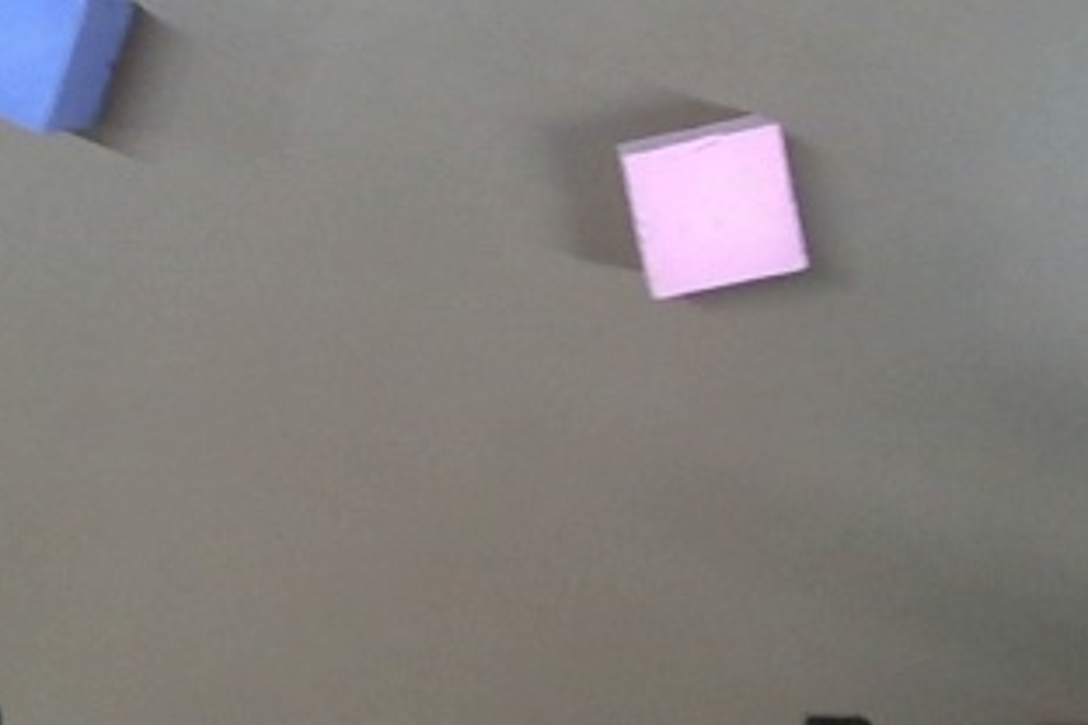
If every pixel's y is replaced by the image height minus y, which side of the loose purple cube @ x=26, y=40 does the loose pink cube @ x=716, y=203 land on, left or right?
Answer: right
From the viewpoint of someone looking back toward the camera, is the loose purple cube @ x=26, y=40 right of the loose pink cube @ x=716, y=203?
Answer: yes
Looking from the bottom of the picture upward, is the loose purple cube @ x=26, y=40 seen later than the loose pink cube @ x=716, y=203?
Answer: yes
